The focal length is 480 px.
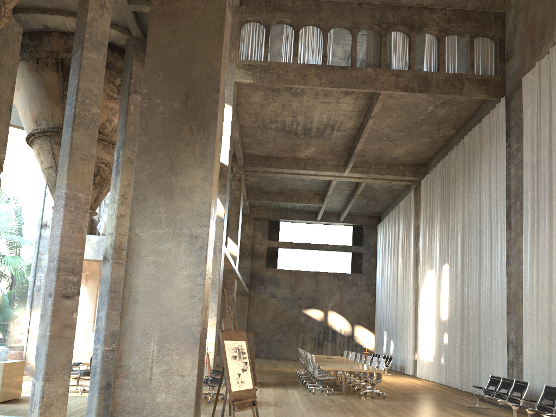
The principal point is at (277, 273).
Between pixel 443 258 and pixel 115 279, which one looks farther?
pixel 443 258

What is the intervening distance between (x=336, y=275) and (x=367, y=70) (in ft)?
56.8

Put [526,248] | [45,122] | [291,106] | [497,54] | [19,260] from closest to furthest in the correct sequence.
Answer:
1. [45,122]
2. [526,248]
3. [497,54]
4. [291,106]
5. [19,260]

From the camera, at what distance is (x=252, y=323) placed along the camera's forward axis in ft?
97.7

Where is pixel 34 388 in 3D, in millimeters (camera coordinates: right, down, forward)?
(-2829, 1342, 5544)

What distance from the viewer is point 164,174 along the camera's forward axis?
6538 mm

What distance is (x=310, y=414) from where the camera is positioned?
9428mm

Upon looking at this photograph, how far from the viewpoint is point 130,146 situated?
7.78 m

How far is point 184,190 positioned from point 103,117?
3309 mm

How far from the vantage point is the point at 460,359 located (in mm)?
15615

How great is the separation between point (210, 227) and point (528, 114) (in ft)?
32.9

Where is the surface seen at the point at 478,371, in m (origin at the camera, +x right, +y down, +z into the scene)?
(5.97, 2.93, 14.24)

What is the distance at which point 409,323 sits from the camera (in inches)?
858

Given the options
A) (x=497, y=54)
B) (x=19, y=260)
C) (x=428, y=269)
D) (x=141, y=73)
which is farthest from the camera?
(x=19, y=260)

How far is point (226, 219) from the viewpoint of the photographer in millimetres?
13932

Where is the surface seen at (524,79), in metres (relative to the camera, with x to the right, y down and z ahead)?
(6.51, -5.13, 12.62)

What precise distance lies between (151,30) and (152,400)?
5153 millimetres

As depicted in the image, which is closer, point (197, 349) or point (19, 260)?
point (197, 349)

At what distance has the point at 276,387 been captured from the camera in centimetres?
1377

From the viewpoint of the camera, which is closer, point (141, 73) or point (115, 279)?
point (115, 279)

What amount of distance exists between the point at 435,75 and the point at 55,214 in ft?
40.1

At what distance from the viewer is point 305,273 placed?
3025cm

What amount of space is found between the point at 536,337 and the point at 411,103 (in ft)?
28.4
